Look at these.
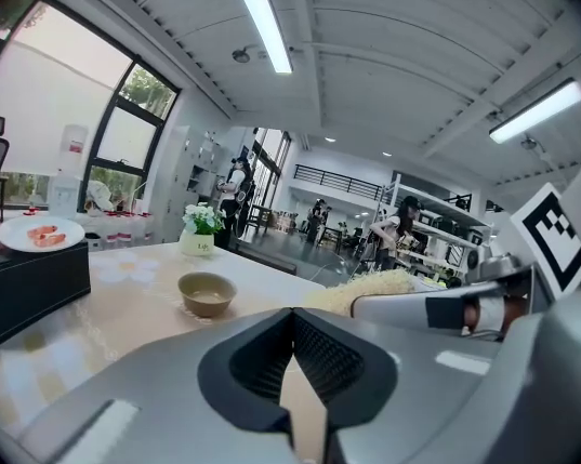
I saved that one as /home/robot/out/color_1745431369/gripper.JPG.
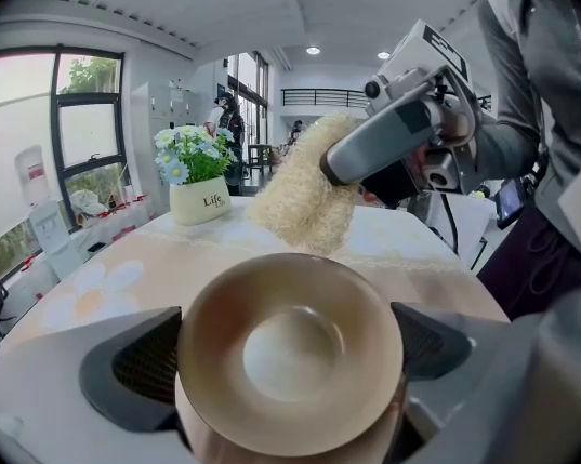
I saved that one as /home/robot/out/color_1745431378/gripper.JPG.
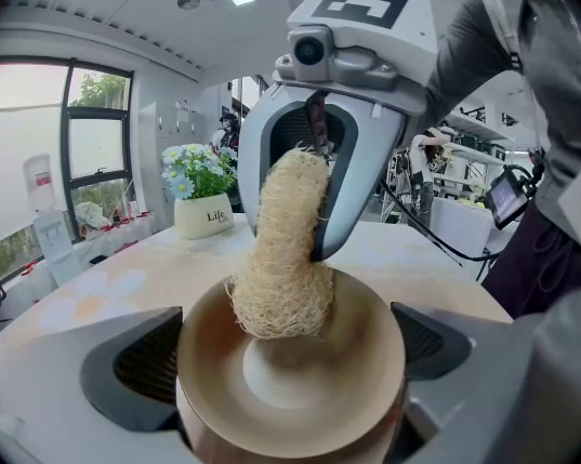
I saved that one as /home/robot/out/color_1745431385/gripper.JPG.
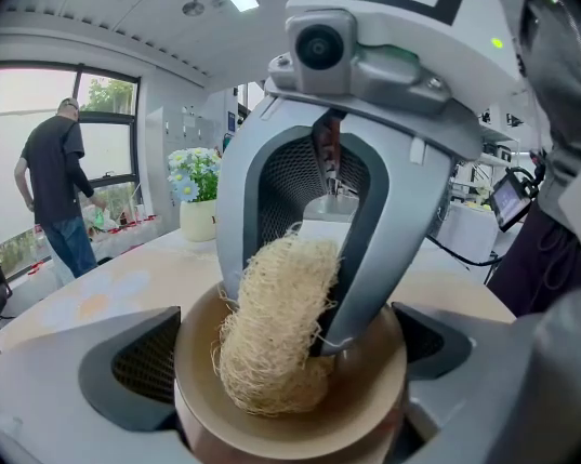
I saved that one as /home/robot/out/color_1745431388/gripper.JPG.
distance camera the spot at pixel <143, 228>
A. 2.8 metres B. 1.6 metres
B
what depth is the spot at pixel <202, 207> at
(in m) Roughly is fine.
0.3 metres
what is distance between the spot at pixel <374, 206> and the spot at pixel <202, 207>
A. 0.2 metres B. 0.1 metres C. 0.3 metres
C
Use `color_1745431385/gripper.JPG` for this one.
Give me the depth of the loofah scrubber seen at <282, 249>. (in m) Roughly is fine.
0.1 metres
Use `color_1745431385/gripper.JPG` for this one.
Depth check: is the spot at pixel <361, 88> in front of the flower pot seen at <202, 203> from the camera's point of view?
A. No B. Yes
B
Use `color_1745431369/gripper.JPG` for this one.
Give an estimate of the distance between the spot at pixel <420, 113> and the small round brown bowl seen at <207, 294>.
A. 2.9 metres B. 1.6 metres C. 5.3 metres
A
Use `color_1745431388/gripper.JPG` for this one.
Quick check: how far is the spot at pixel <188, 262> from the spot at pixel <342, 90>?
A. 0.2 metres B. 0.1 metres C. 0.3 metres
C
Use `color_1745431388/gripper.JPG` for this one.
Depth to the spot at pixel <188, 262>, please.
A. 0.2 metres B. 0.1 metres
A
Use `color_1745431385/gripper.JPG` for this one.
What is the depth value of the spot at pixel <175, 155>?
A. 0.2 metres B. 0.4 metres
A
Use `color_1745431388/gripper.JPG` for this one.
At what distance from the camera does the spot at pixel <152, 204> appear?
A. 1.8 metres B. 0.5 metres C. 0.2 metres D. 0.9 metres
A
